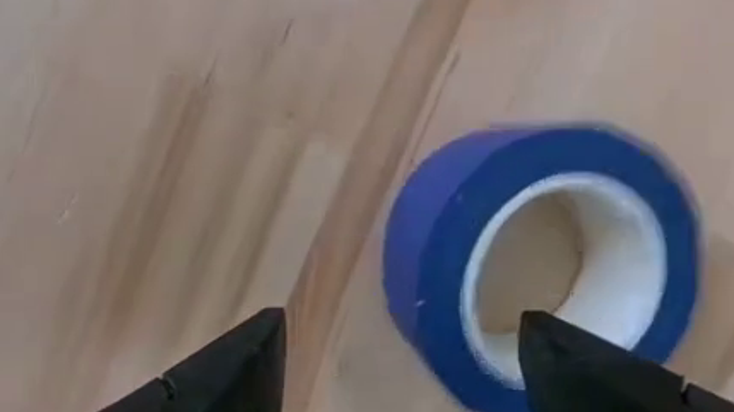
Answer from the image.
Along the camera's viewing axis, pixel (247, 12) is 11 cm out.
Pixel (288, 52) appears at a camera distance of 11 cm.
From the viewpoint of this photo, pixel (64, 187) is 11 cm away.
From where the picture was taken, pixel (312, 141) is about 12 cm away.
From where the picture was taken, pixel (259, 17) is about 11 cm away.
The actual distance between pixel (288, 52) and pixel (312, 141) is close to 2 cm.
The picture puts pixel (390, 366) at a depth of 13 cm.
